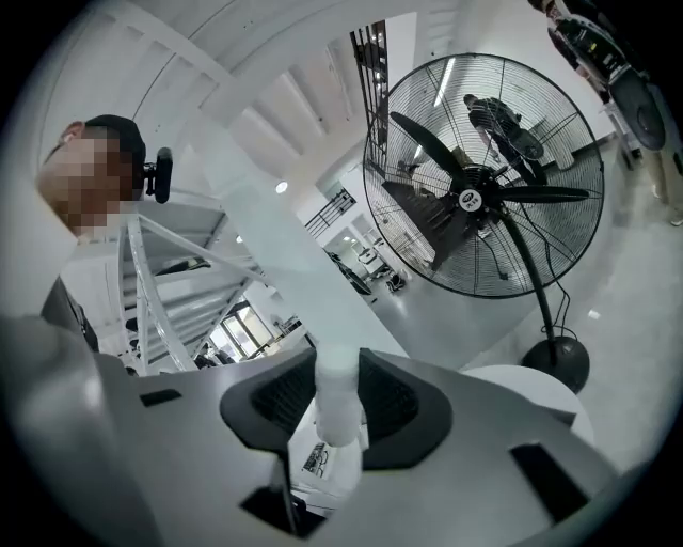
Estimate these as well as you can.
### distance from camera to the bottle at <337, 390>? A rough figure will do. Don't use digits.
ten centimetres

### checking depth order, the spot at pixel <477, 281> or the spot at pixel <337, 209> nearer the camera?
the spot at pixel <477, 281>

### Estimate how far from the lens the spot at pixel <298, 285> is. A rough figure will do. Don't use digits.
sixty-five centimetres

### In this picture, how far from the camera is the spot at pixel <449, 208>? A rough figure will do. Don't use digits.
forty-four centimetres

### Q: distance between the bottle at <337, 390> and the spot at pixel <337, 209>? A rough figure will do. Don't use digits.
six hundred forty-two centimetres

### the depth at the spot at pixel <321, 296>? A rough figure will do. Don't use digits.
sixty-five centimetres

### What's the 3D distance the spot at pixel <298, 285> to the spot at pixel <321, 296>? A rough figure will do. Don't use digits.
eleven centimetres

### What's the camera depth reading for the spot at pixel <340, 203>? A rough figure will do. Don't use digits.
six hundred one centimetres

